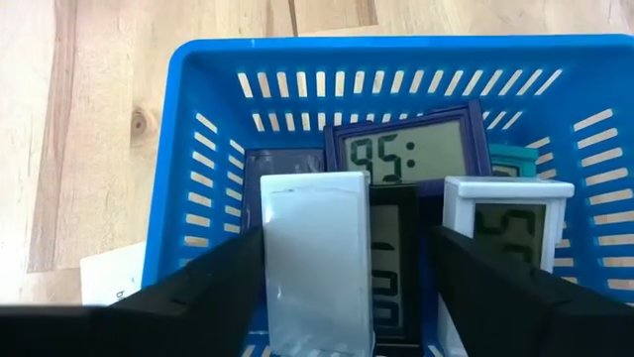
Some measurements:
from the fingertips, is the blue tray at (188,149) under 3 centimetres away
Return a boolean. False
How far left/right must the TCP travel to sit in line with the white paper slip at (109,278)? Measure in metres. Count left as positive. +0.090
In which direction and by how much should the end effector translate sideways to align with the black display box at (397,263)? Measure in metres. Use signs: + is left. -0.017
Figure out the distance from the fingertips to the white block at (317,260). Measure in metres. 0.014
